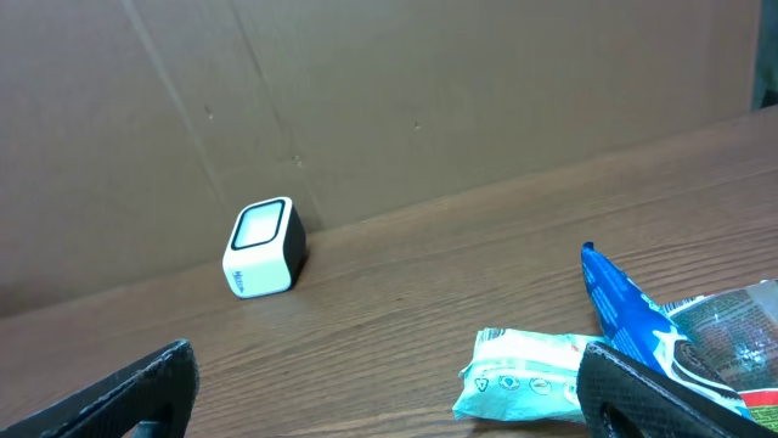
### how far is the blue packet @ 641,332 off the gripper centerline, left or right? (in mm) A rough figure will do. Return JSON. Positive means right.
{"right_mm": 145}

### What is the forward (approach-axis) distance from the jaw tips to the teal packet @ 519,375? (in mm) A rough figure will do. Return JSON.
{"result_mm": 114}

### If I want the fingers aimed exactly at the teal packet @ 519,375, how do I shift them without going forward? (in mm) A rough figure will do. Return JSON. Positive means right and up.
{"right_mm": 84, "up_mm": -123}

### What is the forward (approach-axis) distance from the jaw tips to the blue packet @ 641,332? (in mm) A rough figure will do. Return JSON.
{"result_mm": 105}

